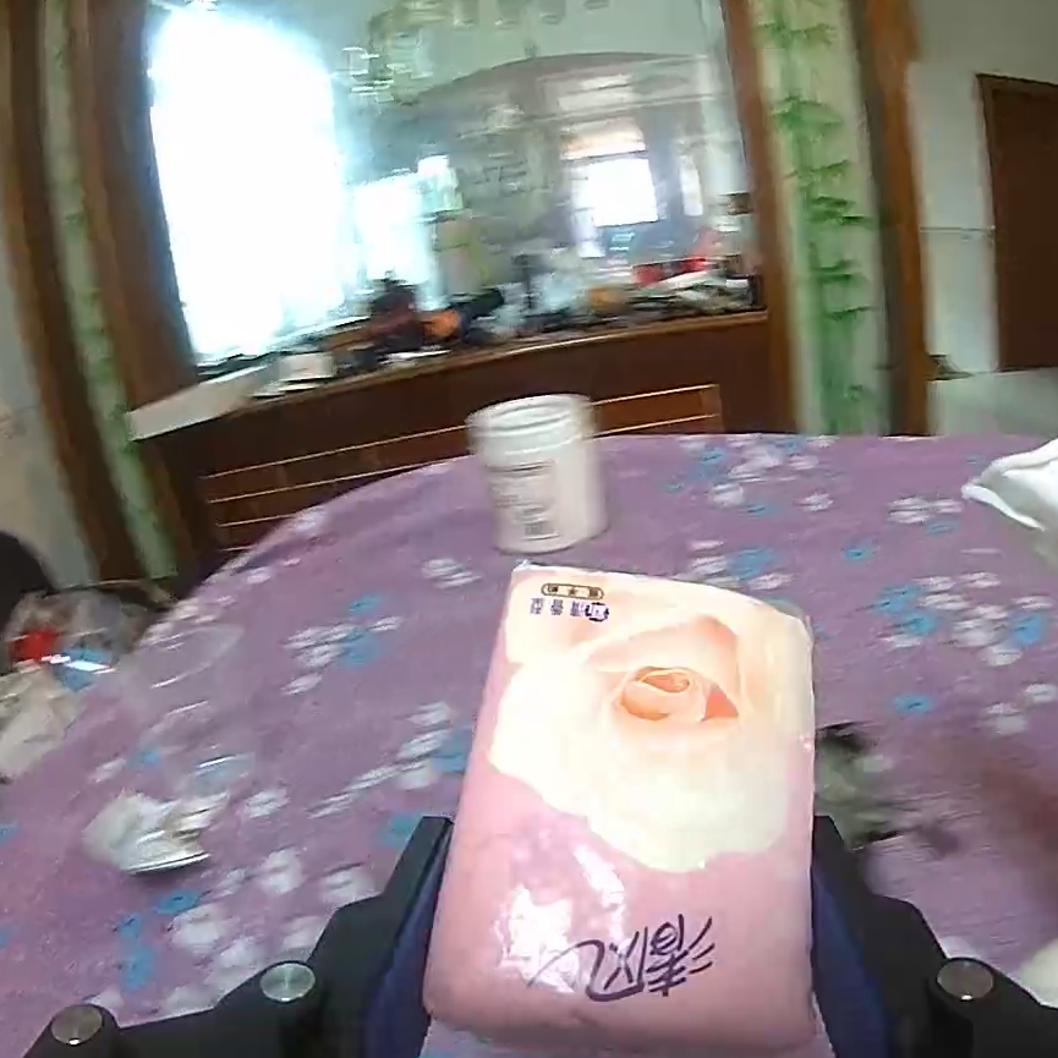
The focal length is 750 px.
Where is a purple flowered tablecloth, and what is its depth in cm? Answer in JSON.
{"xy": [334, 670], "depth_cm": 45.5}
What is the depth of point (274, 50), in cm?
105.6
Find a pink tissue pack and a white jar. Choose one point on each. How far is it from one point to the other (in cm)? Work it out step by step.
Pink tissue pack: pixel (641, 793), depth ≈ 10.4 cm
White jar: pixel (536, 487), depth ≈ 54.9 cm
Offset in the image plane ≈ 15.0 cm
Depth offset = 54.9 − 10.4 = 44.5 cm
Straight-line distance = √(offset in the image plane² + depth offset²) = √(15.0² + 44.5²) = 47.0 cm
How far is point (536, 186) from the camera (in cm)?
118.5
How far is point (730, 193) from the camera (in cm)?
113.9
